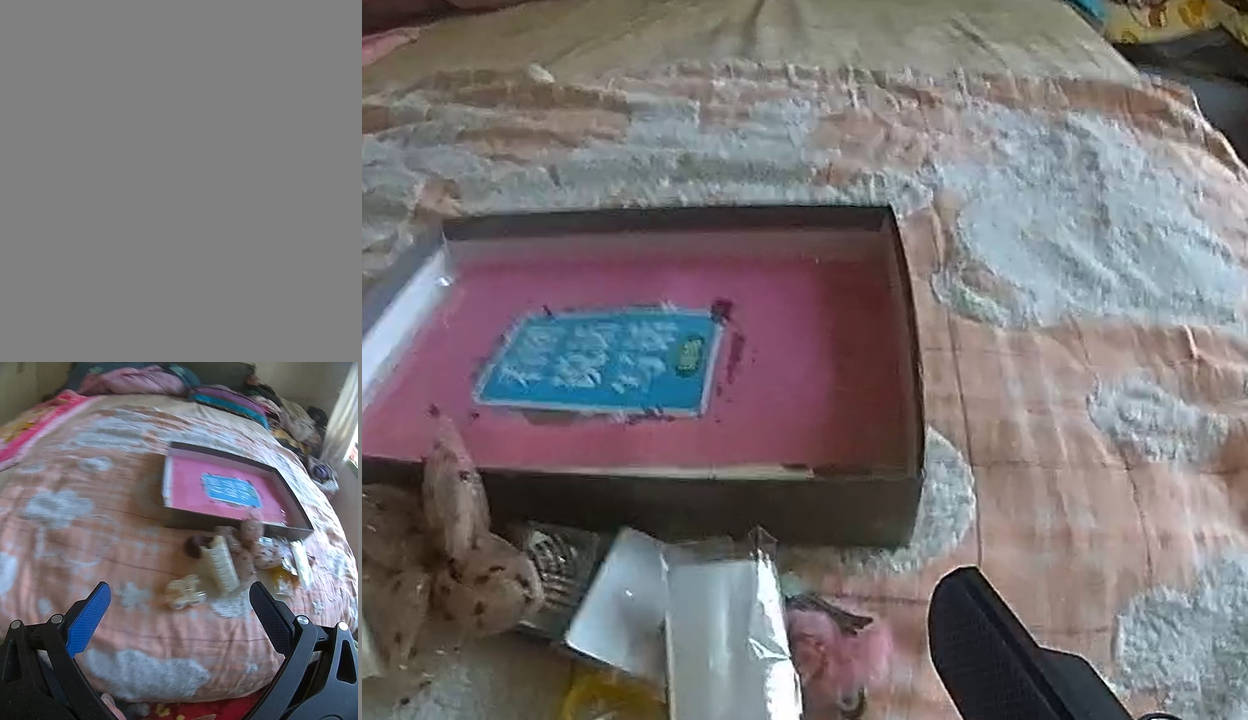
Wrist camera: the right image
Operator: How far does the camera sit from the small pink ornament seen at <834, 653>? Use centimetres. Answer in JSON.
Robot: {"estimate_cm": 23.9}
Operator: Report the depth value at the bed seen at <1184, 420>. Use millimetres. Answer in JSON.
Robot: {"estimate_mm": 353}
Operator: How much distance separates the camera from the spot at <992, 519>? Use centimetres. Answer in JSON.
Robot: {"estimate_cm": 31.1}
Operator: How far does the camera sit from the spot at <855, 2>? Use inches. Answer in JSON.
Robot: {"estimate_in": 41.9}
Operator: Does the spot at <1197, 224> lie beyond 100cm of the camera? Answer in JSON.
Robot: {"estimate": false}
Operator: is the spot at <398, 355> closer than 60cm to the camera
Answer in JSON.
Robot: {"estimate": true}
